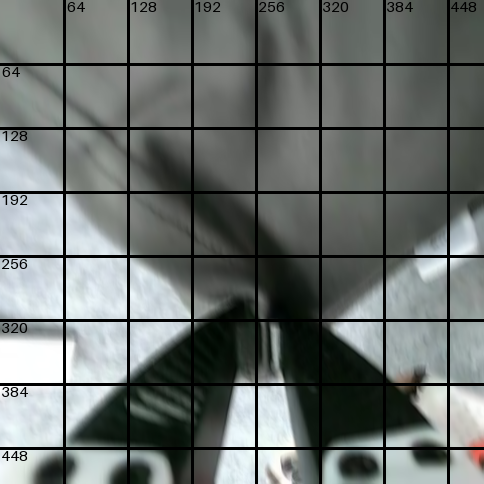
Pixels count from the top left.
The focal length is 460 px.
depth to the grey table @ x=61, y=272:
17.2 cm
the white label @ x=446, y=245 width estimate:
1.3 cm
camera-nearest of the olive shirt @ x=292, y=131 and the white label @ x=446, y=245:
the olive shirt
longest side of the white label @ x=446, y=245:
2.6 cm
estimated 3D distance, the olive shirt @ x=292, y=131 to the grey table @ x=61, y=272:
10.1 cm
